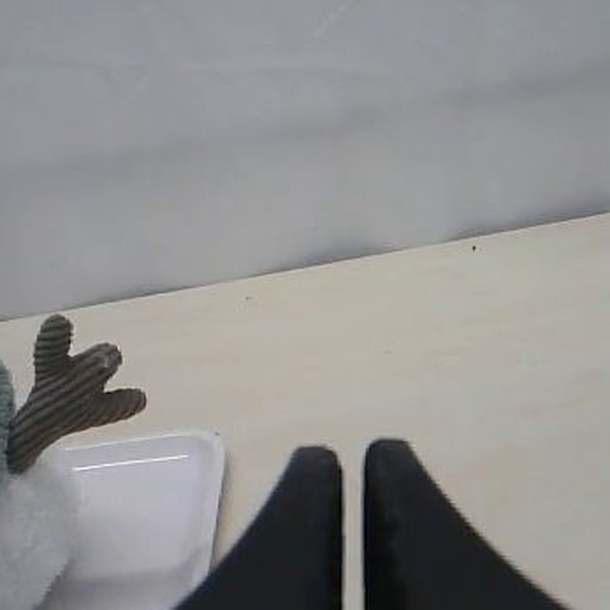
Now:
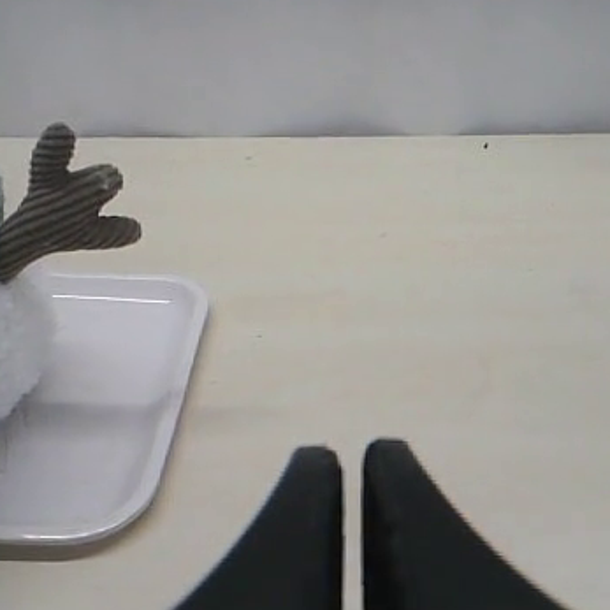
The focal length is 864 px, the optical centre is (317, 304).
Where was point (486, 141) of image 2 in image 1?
[473, 243]
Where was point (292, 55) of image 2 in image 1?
[275, 195]
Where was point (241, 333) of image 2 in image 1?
[262, 475]
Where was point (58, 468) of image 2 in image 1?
out of view
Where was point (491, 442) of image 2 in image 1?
[521, 549]
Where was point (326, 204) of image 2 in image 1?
[328, 332]
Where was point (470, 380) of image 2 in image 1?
[491, 488]
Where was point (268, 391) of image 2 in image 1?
hidden
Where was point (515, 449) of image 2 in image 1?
[547, 553]
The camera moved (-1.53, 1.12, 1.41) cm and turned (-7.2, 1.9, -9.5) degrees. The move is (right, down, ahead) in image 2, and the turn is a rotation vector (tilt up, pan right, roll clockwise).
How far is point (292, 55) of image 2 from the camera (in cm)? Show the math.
In image 1: (275, 195)
Lens distortion: small
Corrected for the turn = (275, 195) rotated by (7.2, -1.9, 9.5) degrees = (273, 74)
Disparity in x = 273 - 292 = -19 px
Pixels from centre = 273 - 317 = -44 px
Depth = (focal length * move right - pixels from centre * move ahead) / disparity = (864 * (-1.53) - (-44) * 1.41) / (-19) = (-1321.92 - (-62.04)) / (-19) = -1259.88 / (-19) = 66.3 cm
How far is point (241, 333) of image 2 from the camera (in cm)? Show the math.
In image 1: (262, 475)
Lens distortion: small
Corrected for the turn = (262, 475) rotated by (7.2, -1.9, 9.5) degrees = (216, 352)
Disparity in x = 216 - 241 = -25 px
Pixels from centre = 216 - 317 = -101 px
Depth = (focal length * move right - pixels from centre * move ahead) / disparity = (864 * (-1.53) - (-101) * 1.41) / (-25) = (-1321.92 - (-142.41)) / (-25) = -1179.51 / (-25) = 47.2 cm
